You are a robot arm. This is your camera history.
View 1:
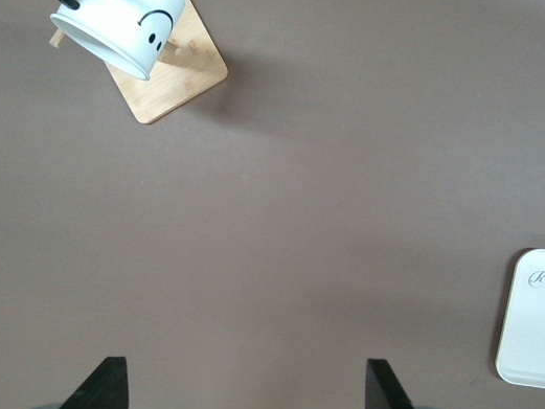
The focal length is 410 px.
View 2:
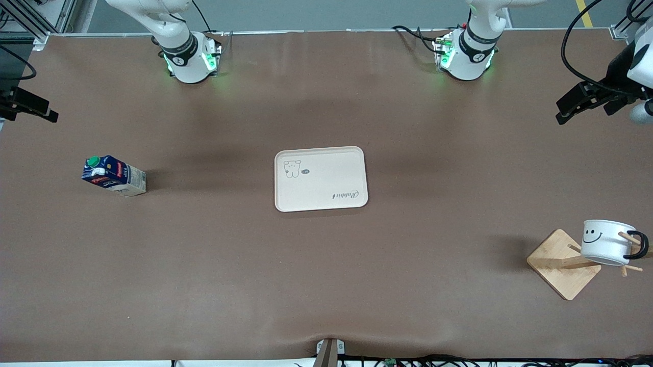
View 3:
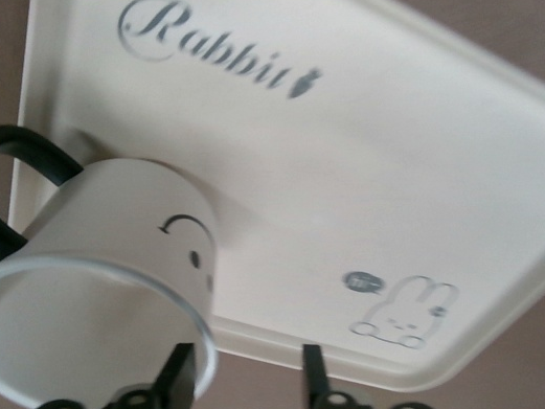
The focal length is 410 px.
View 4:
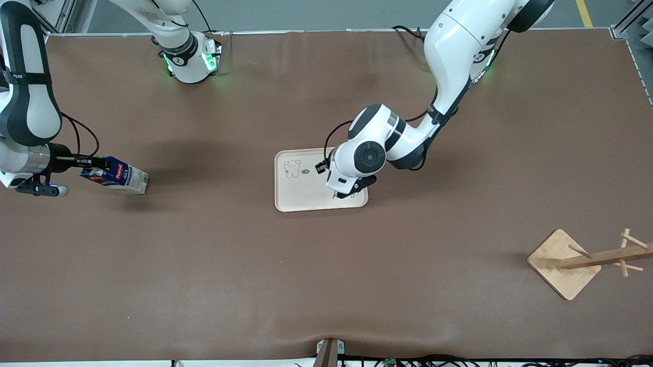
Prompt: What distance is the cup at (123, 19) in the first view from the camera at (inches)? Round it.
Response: roughly 14 in

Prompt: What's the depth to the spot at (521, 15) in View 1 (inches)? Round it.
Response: roughly 24 in

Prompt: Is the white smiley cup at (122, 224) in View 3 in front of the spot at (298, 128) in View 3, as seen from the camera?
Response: yes

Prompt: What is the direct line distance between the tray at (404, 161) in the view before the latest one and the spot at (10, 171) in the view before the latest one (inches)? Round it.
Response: roughly 8 in

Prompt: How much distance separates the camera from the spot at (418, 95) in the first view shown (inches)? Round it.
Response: roughly 24 in

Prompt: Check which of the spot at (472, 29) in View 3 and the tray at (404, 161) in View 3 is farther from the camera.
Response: the tray at (404, 161) in View 3

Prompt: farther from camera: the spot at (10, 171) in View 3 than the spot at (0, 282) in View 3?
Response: yes

